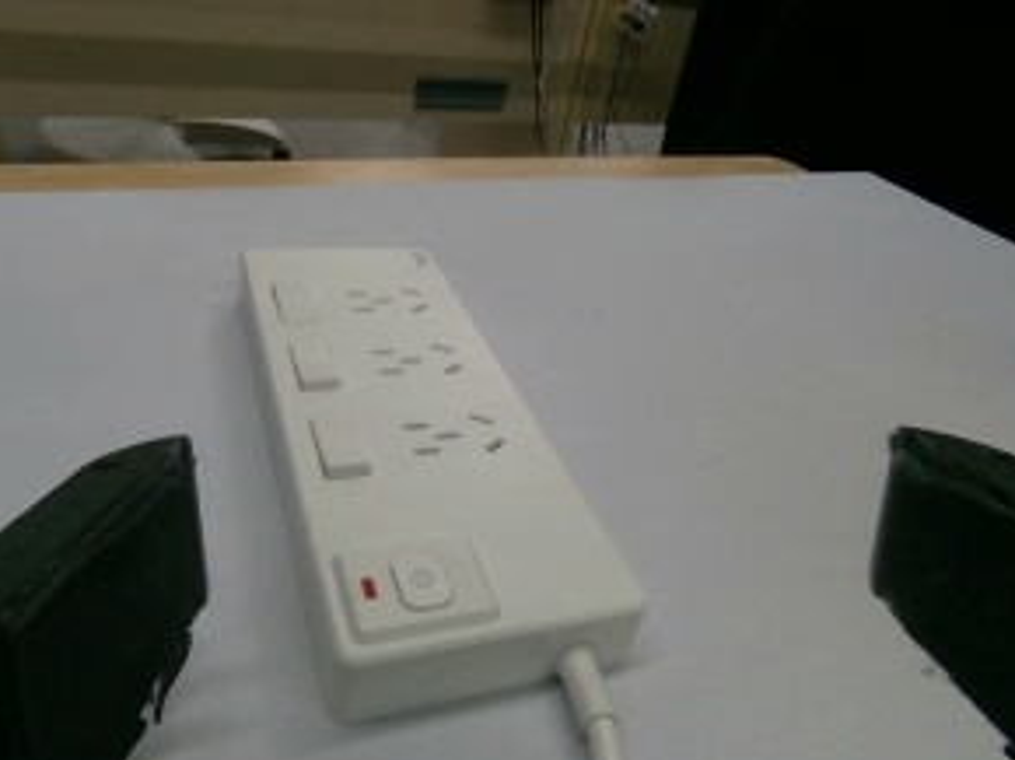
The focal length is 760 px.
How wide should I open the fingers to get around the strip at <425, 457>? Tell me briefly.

The strip at <425, 457>: about 8.7 centimetres.

